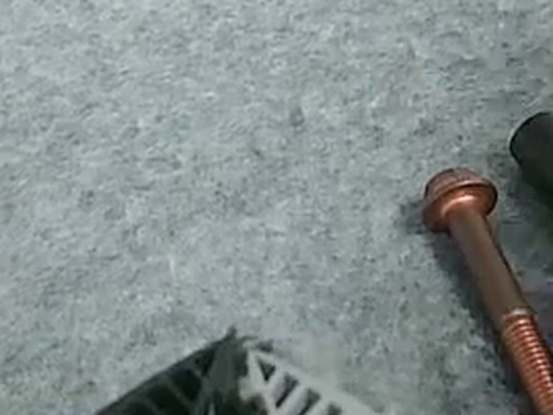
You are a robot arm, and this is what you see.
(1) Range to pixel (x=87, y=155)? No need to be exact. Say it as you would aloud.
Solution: Two hundred ninety-three millimetres
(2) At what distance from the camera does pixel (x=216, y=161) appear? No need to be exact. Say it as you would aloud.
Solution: Two hundred seventy-eight millimetres
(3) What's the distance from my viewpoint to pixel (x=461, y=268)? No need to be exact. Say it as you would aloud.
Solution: Two hundred thirty-two millimetres
